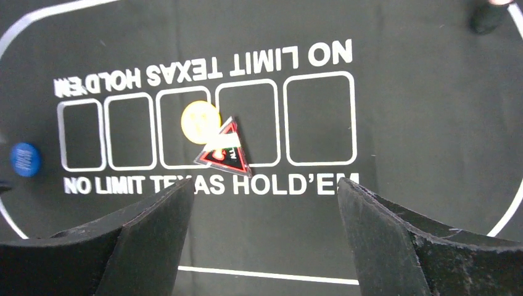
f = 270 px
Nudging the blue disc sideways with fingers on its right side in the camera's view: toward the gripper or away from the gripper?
Away from the gripper.
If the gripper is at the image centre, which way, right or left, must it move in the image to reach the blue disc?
Left.
